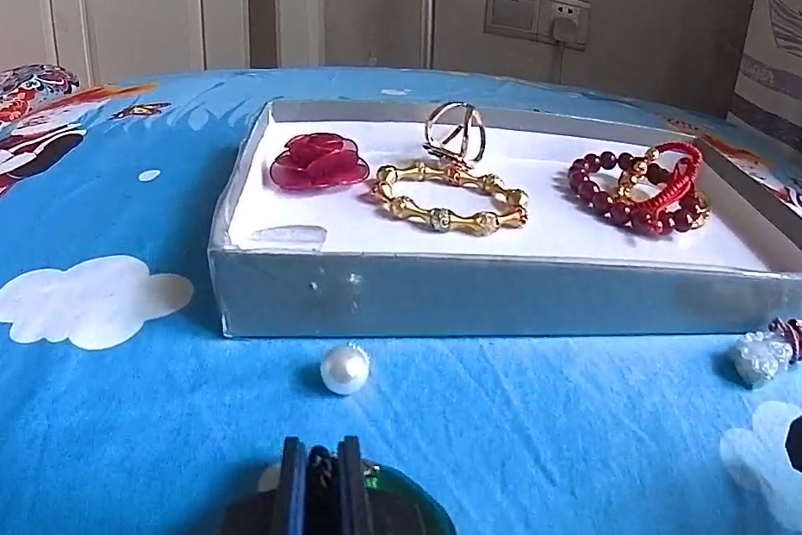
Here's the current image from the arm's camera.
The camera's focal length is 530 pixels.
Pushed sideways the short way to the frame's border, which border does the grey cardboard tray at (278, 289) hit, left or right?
left
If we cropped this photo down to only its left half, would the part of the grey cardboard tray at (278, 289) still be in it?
yes
